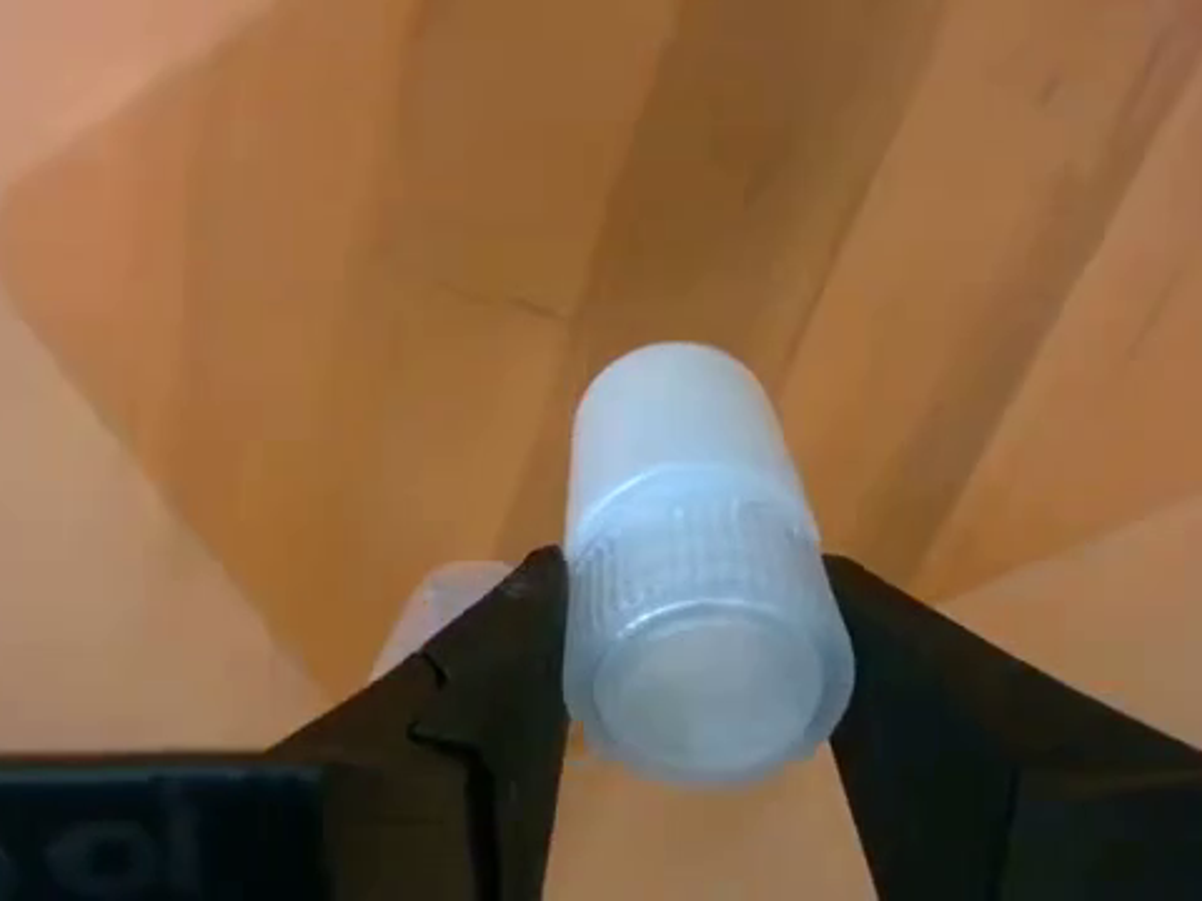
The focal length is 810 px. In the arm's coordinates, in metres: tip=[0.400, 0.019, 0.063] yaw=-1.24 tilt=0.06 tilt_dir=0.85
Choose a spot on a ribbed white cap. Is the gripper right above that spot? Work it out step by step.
Ribbed white cap: pixel (694, 601)
Going straight down, the gripper lands at: (704, 598)
Offset right in the picture: about -0.003 m
Offset up in the picture: about 0.010 m
Picture right, in the arm's axes = (cos(yaw), sin(yaw)) = (cos(-1.24), sin(-1.24)) = (0.325, -0.946)
Picture up, in the arm's axes = (-sin(yaw), cos(yaw)) = (0.946, 0.325)
Move = offset right * picture right + offset up * picture up = -0.003 * (0.325, -0.946) + 0.010 * (0.946, 0.325) = (0.008, 0.006) m
Target = tip + move = (0.400, 0.019) + (0.008, 0.006) = (0.408, 0.025) m
Distance to move = sqrt(0.008^2 + 0.006^2) = 0.010 m
Lined up (within 0.02 m)? 0.010 < 0.02, so yes
